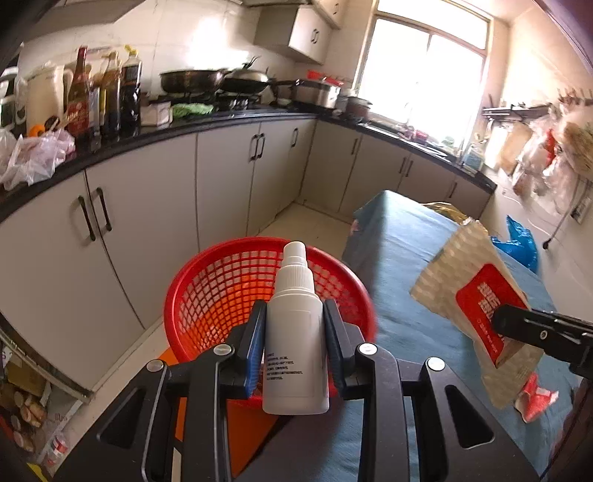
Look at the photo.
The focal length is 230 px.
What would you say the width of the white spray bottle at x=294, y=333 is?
Approximately 27 mm.
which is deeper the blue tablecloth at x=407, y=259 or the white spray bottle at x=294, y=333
The farther one is the blue tablecloth.
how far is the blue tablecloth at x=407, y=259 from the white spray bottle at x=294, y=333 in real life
It comes to 291 mm.
